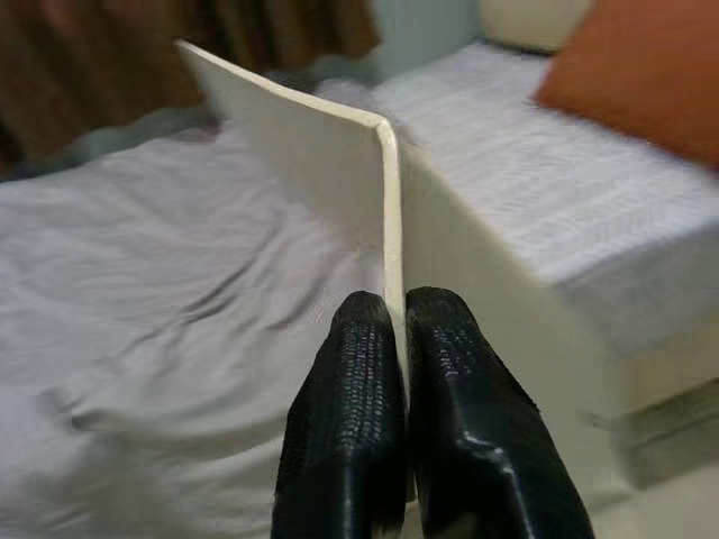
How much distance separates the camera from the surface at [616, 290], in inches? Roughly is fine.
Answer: 22 inches
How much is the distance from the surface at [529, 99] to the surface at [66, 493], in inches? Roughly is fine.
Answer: 39 inches
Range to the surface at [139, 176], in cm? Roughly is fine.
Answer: 103 centimetres
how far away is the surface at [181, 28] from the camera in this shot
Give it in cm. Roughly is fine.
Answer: 99 centimetres
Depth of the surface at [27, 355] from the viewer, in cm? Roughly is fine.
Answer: 60 centimetres
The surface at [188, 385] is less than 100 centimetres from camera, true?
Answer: yes
